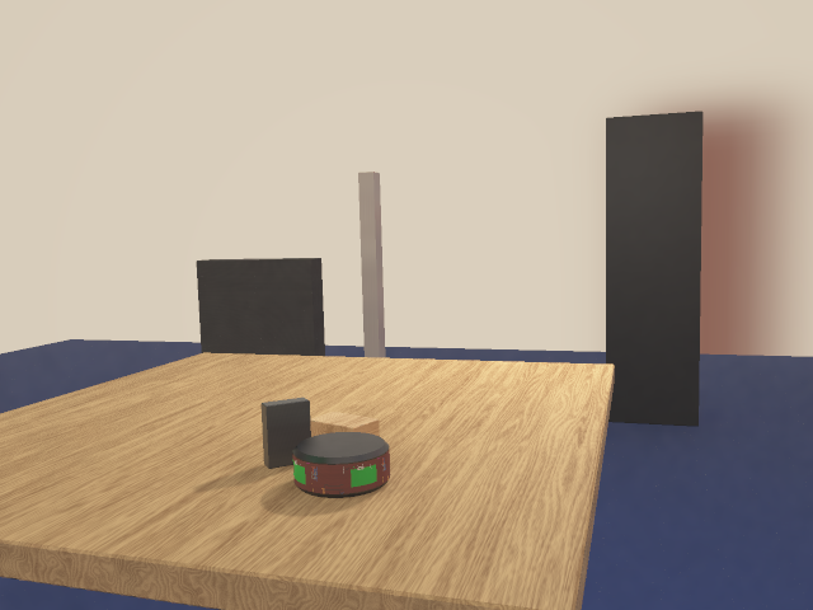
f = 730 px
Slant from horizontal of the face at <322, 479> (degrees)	90 degrees
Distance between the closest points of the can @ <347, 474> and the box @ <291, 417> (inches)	1 inch
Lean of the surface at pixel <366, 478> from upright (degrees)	0 degrees
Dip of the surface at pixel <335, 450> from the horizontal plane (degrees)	0 degrees
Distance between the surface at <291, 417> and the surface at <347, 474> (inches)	4 inches
